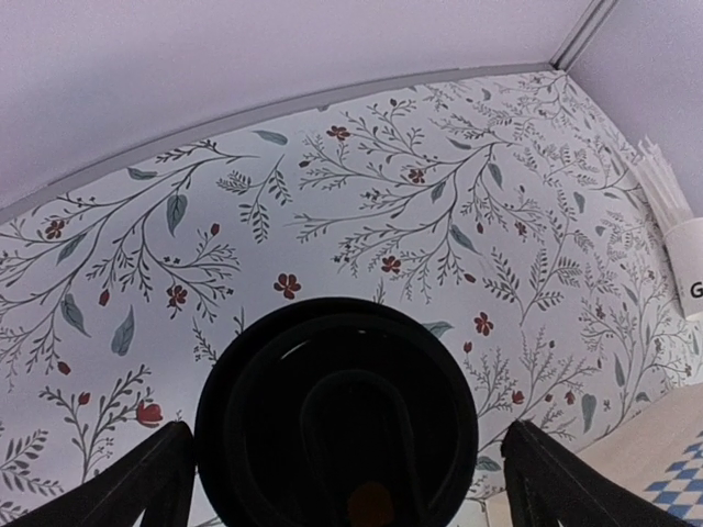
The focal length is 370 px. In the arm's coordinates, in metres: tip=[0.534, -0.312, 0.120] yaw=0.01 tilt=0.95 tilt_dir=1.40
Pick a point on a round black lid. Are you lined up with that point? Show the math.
Round black lid: pixel (336, 411)
Going straight down, the gripper lands at: (349, 447)
Offset right in the picture ≈ -0.005 m
Offset up in the picture ≈ 0.010 m
Picture right, in the arm's axes = (cos(yaw), sin(yaw)) = (cos(0.01), sin(0.01)) = (1.000, 0.010)
Picture up, in the arm's axes = (-sin(yaw), cos(yaw)) = (-0.010, 1.000)
Move = offset right × picture right + offset up × picture up = -0.005 × (1.000, 0.010) + 0.010 × (-0.010, 1.000) = (-0.005, 0.010) m
New position = tip + move = (0.534, -0.312) + (-0.005, 0.010) = (0.529, -0.302) m
Distance to move = √((-0.005)² + 0.010²) = 0.011 m
Lined up (within 0.02 m)? 0.011 < 0.02, so yes
